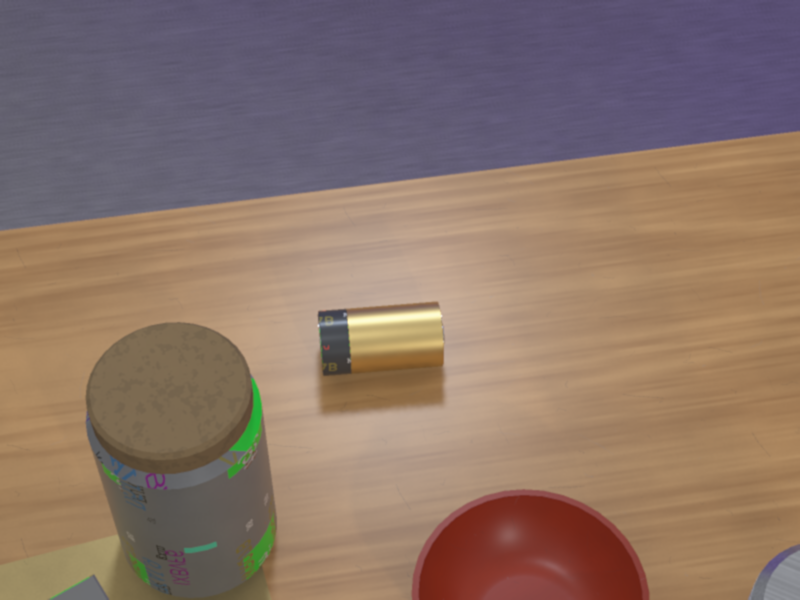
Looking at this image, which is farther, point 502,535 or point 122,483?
point 502,535

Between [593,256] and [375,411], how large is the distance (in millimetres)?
153

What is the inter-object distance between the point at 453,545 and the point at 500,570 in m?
0.03

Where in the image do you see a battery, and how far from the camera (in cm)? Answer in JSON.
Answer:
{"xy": [381, 338], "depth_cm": 73.4}

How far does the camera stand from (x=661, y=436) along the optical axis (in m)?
0.73

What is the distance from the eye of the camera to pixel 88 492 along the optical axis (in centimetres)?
71.5

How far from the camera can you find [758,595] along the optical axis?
1.811ft

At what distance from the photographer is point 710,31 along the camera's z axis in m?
2.19

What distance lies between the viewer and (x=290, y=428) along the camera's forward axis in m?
0.74

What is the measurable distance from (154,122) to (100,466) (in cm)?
152.1

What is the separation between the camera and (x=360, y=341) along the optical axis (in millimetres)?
733

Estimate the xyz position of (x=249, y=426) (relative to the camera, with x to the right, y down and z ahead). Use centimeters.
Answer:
(-6.2, 5.2, 61.1)

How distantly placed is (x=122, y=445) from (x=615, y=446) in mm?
260

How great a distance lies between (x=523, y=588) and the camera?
681 millimetres

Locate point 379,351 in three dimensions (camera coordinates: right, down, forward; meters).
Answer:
(-0.010, 0.025, 0.734)

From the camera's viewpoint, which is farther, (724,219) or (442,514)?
(724,219)

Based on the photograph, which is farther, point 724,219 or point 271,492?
point 724,219

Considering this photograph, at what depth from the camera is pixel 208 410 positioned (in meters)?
0.60
